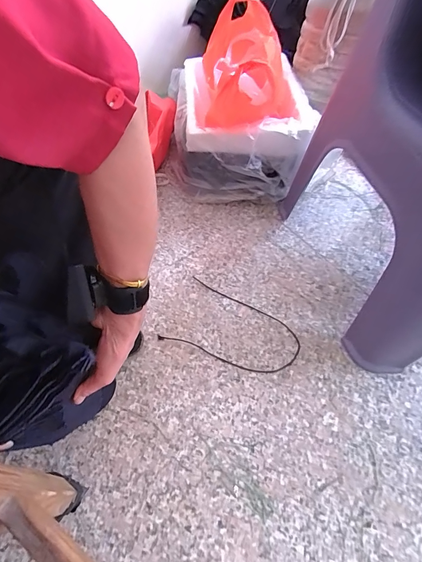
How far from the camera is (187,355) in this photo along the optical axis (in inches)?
23.27

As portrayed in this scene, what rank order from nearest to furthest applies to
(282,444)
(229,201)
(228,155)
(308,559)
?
(308,559), (282,444), (228,155), (229,201)

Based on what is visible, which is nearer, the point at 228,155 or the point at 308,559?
the point at 308,559

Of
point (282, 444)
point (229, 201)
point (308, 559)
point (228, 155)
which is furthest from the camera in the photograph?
point (229, 201)

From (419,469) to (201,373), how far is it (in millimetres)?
324

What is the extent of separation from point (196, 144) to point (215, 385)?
0.47 m

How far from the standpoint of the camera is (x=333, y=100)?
60.1 centimetres

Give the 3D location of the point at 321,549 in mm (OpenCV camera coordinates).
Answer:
(132, 341, 461)

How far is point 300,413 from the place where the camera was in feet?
1.83

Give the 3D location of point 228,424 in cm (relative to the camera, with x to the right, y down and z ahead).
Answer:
(1.9, 22.3, 53.6)

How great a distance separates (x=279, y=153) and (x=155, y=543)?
71.3 centimetres

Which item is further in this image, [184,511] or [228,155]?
[228,155]

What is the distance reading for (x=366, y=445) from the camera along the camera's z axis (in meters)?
0.54

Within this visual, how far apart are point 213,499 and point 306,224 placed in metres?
0.56

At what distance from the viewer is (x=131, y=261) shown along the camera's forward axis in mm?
311

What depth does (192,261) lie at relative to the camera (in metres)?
0.70

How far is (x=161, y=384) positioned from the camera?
0.56 m

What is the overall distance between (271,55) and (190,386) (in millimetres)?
700

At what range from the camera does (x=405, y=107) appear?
1.557 feet

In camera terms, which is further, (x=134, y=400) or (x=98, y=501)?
(x=134, y=400)

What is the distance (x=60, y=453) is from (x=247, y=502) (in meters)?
0.28

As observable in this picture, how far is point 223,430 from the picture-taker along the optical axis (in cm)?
53.0

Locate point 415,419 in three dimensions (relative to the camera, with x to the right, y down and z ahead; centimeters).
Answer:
(29.6, 20.8, 57.1)
